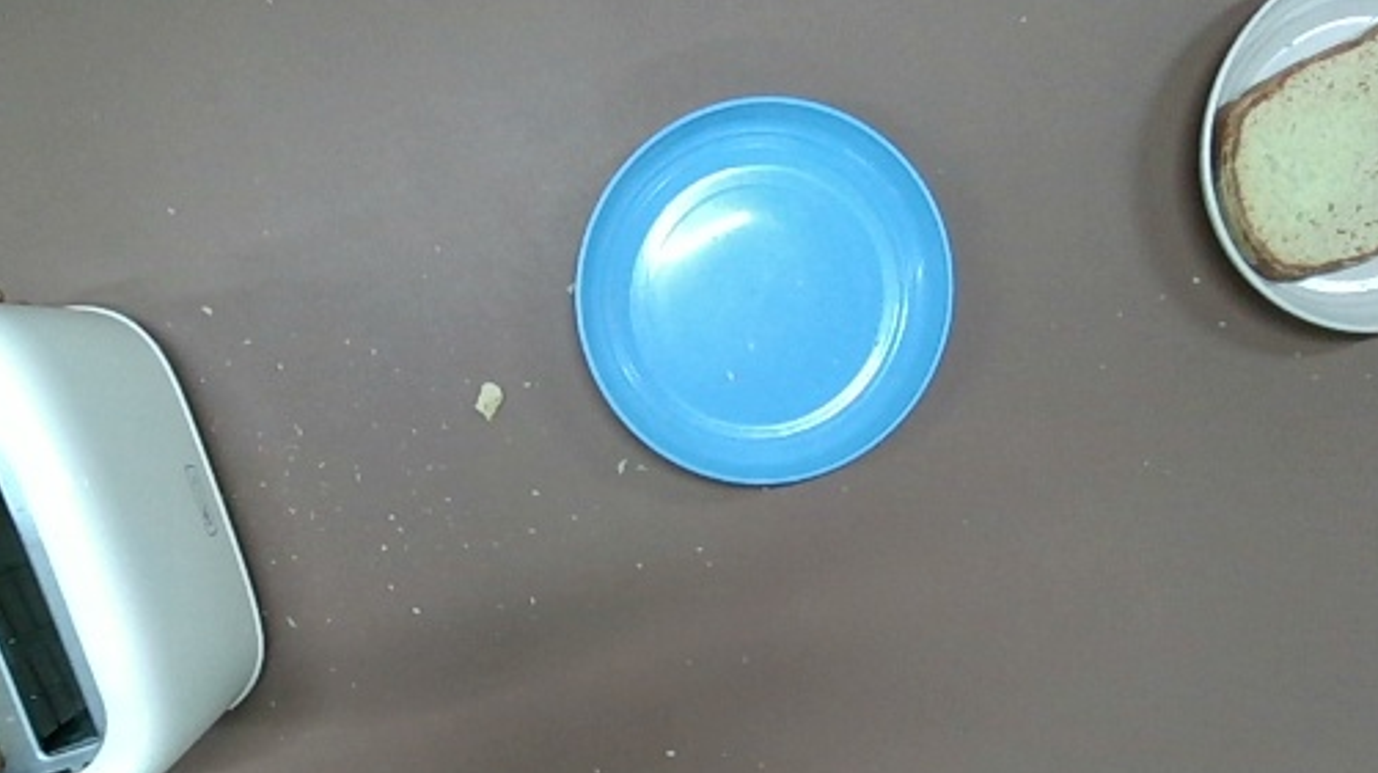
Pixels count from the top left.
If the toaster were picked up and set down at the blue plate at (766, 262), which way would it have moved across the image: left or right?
Right.
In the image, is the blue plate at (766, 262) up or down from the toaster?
Up.
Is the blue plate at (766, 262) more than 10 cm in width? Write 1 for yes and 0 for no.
1
